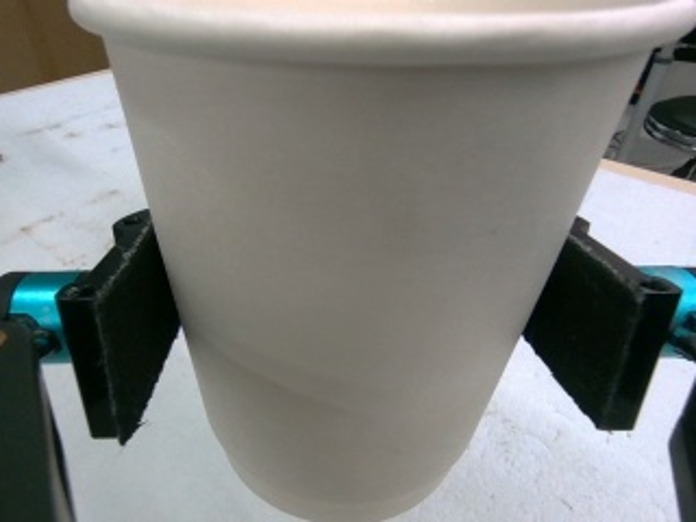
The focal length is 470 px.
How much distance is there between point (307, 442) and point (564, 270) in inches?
2.16

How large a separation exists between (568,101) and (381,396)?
4.7 centimetres

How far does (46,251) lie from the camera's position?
0.956 feet

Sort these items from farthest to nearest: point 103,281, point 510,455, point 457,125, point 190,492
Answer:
point 510,455, point 190,492, point 103,281, point 457,125

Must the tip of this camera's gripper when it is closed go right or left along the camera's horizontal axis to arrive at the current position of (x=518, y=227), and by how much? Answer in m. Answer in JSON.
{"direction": "right", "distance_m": 0.022}

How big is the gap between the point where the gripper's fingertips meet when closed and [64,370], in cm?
17.7

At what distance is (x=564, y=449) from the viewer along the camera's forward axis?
0.20 m

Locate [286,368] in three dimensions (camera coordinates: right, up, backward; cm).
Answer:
(-0.9, -1.6, -7.1)

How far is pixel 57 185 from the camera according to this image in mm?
362

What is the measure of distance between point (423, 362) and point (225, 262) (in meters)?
0.03

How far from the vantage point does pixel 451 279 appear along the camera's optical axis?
2.38 inches

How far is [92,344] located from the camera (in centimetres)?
6.7

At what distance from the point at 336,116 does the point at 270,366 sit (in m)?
0.04

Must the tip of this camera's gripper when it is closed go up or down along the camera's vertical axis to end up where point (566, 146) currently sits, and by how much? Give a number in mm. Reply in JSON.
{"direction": "up", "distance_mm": 19}

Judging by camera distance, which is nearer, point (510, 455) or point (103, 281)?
point (103, 281)

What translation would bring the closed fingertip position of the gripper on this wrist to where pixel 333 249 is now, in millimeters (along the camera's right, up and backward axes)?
(0, 8, 57)

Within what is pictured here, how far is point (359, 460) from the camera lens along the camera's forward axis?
0.278ft

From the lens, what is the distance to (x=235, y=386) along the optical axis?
0.260ft

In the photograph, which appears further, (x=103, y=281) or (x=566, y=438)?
(x=566, y=438)

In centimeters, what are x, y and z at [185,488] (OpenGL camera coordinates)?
(-6.2, -8.8, -17.7)

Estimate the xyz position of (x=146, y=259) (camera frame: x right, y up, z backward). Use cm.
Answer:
(-3.5, 0.0, -8.0)

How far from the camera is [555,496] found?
0.607 feet

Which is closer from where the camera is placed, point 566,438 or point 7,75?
point 566,438

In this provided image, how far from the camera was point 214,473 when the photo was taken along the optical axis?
182 millimetres

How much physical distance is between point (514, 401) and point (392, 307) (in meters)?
0.18

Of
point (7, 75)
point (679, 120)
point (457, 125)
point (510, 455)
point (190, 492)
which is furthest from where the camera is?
point (7, 75)
